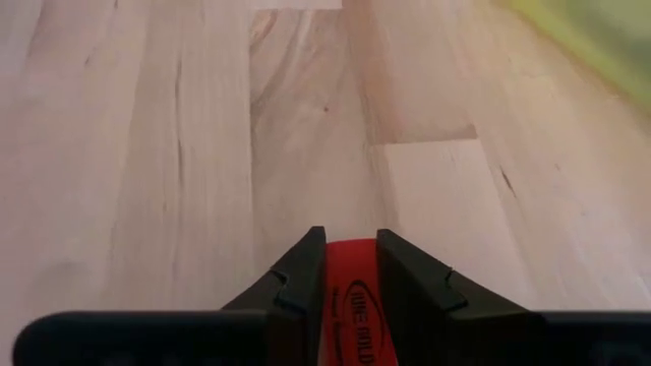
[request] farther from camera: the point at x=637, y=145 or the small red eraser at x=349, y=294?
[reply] point at x=637, y=145
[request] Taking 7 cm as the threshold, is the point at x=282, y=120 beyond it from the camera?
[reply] Yes.
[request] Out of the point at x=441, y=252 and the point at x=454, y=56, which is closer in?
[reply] point at x=441, y=252
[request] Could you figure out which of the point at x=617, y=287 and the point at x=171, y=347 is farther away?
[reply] point at x=617, y=287
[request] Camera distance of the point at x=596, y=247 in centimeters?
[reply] 11.0
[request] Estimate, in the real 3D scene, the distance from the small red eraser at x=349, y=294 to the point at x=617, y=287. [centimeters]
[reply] 8.9
